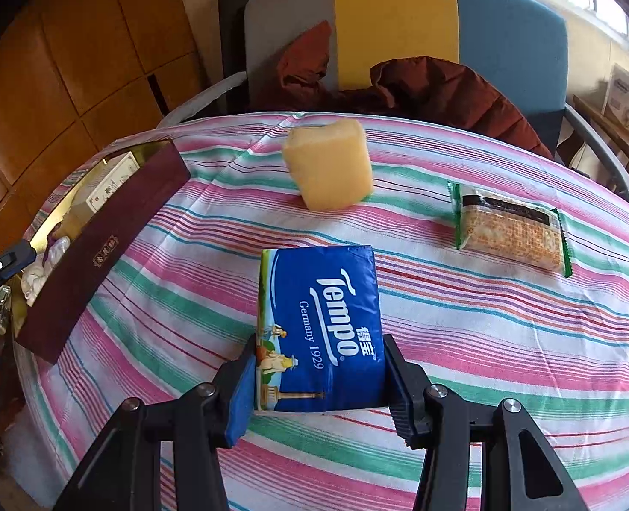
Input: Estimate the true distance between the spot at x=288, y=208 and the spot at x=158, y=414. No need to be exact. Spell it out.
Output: eighteen centimetres
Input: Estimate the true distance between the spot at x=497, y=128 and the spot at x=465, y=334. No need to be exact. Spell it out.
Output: forty centimetres
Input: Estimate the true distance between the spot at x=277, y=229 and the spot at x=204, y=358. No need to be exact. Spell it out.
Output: eleven centimetres
